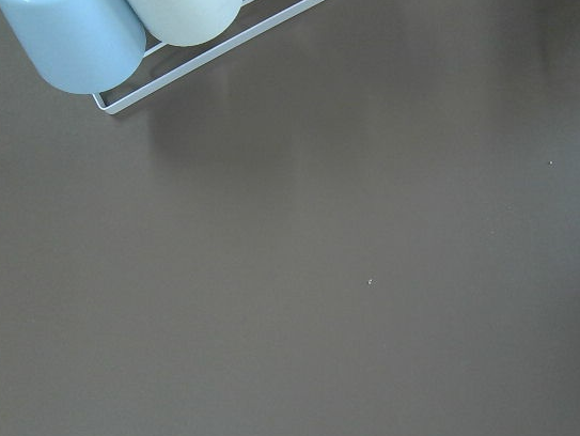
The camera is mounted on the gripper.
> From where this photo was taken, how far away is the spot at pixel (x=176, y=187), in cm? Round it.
42 cm.
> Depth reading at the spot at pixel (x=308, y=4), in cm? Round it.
41 cm.
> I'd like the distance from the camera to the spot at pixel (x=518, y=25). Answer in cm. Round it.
40 cm.
